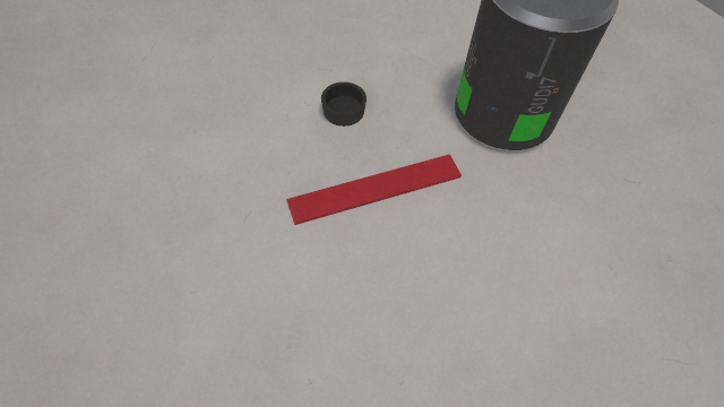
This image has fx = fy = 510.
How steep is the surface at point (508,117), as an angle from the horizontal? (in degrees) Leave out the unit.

90

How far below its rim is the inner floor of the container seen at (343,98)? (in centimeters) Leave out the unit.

1.0

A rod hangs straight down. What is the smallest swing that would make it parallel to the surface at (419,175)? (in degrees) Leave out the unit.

90

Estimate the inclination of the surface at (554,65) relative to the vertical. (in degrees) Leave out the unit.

0

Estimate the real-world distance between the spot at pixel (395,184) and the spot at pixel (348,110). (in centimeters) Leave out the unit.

7.3

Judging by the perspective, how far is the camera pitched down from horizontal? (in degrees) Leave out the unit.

57

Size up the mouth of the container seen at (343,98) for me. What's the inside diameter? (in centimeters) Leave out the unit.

2.7

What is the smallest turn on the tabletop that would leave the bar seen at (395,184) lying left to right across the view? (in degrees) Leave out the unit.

20

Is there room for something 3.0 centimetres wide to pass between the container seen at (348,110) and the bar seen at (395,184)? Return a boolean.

true

